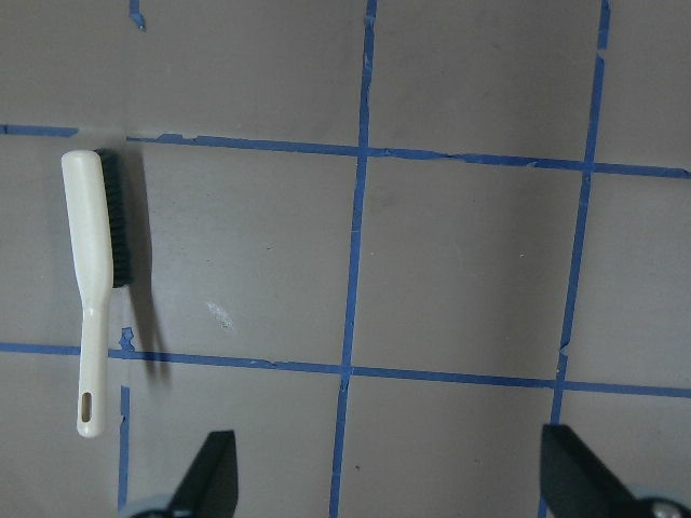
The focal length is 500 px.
Q: Determine whether point (351,71) is located at a distance greater than 110cm from the camera. Write 1 for yes and 0 for no.
A: 0
Q: Depth reading at point (324,365)? Reply in plain English.
A: About 55.6cm.
Q: Could you estimate how far point (61,496) is from the camera? Reply in plain English.
A: Roughly 58.0cm.
Q: What's the z-distance of point (504,114) from the camera? Reply in plain English.
A: Close to 51.9cm.
Q: Checking: how far is point (449,173) from my camera right now? Reply in plain English.
A: Looks like 52.7cm.
Q: From where this photo was taken, how far away is point (476,272)? Reply in plain English.
A: Depth: 54.0cm.
